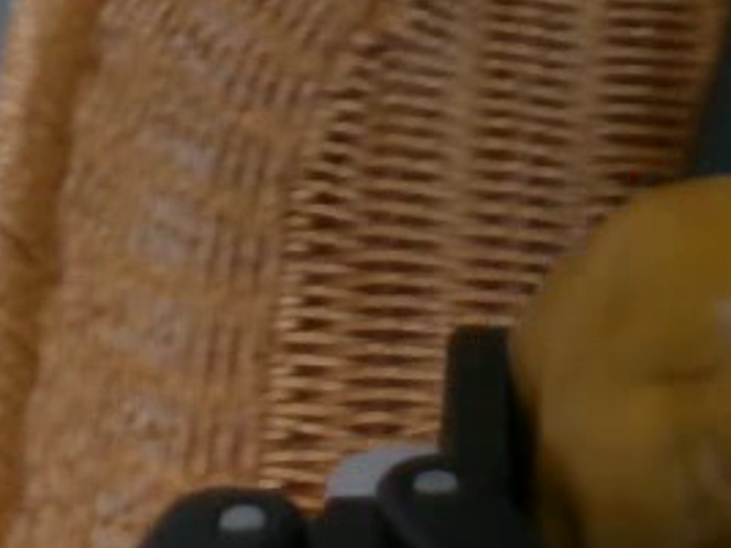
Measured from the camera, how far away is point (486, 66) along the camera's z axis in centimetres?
39.0

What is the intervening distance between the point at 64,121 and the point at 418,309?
90 mm

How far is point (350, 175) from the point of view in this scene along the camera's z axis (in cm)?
38.4

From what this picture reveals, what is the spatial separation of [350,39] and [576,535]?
0.836ft

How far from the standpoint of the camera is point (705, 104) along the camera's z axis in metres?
0.323

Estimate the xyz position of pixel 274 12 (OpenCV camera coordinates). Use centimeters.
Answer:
(-2.2, -6.2, 38.5)

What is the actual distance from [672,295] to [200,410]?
0.725ft

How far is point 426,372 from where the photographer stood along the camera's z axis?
367mm

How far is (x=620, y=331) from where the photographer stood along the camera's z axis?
0.156m

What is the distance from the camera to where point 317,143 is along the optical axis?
0.386 metres

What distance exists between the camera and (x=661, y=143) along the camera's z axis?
1.241ft

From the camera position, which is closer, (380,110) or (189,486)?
(189,486)

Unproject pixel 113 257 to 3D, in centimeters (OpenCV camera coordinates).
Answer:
(-5.3, -0.4, 35.3)

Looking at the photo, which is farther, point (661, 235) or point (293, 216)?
point (293, 216)

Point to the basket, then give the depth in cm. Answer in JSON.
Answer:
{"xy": [304, 181], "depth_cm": 38.3}

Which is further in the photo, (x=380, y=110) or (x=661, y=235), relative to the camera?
(x=380, y=110)

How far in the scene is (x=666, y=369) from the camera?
15.1 centimetres

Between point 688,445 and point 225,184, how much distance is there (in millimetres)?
243
